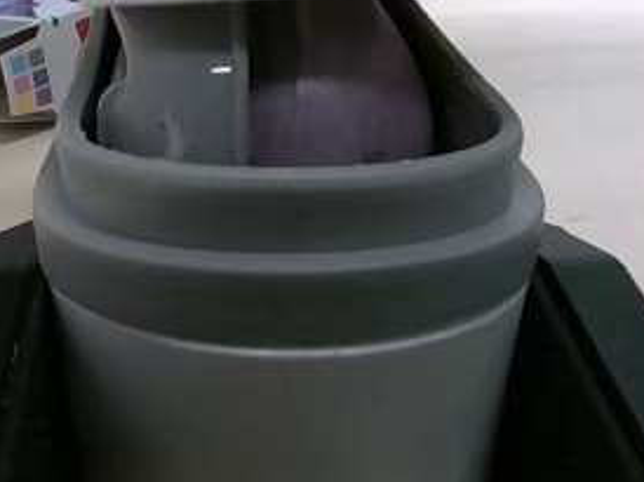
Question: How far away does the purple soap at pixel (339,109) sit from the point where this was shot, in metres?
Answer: 0.070 m.

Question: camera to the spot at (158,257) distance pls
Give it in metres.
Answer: 0.064 m.

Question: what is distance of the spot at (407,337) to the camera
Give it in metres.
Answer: 0.067 m.

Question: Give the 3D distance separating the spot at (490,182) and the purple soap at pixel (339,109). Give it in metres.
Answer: 0.012 m.

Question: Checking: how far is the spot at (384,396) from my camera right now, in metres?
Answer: 0.069 m.

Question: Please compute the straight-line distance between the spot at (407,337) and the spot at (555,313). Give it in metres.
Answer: 0.015 m.

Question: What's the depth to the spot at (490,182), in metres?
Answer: 0.069 m.

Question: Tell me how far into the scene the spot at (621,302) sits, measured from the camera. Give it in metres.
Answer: 0.076 m.

